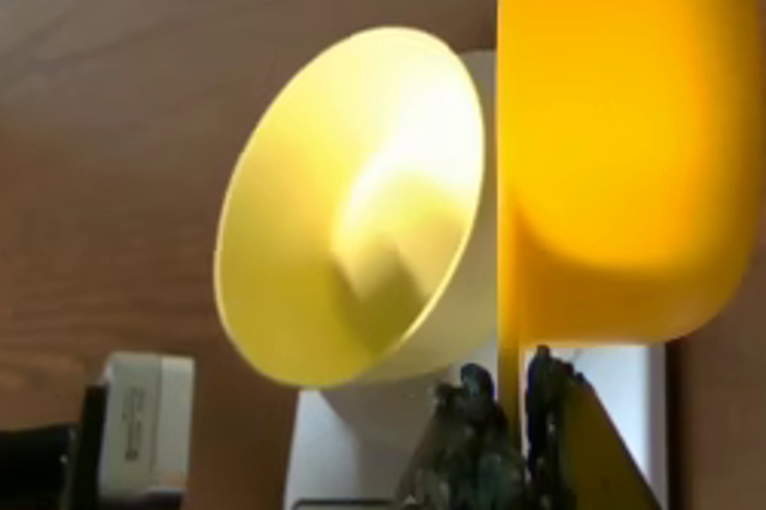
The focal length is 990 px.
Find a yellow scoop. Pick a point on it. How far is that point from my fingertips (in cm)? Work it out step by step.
Where the fingertips would meet: pixel (485, 475), depth ≈ 9.5 cm
Yellow scoop: pixel (630, 22), depth ≈ 9.8 cm
Forward = object depth - fingertip depth = 9.8 - 9.5 = 0.3 cm
Right of the fingertips ≈ 1.4 cm
Down from the fingertips ≈ -4.4 cm
Distance = √(forward² + right² + down²) = √(0.3² + 1.4² + (-4.4)²) = 4.6 cm
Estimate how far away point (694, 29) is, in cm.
9.9
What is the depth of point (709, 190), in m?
0.097
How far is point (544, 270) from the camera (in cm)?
9.7
